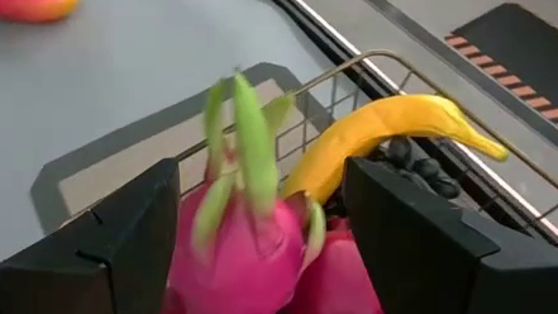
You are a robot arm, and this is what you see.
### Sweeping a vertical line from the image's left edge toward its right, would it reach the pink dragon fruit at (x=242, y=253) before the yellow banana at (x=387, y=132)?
yes

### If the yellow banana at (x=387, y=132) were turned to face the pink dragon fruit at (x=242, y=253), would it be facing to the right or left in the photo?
left

